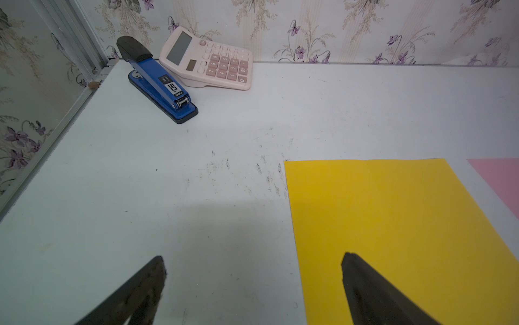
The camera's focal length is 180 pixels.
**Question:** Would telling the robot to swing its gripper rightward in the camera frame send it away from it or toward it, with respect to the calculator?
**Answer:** Away from it

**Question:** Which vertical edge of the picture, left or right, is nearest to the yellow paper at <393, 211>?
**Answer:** Right

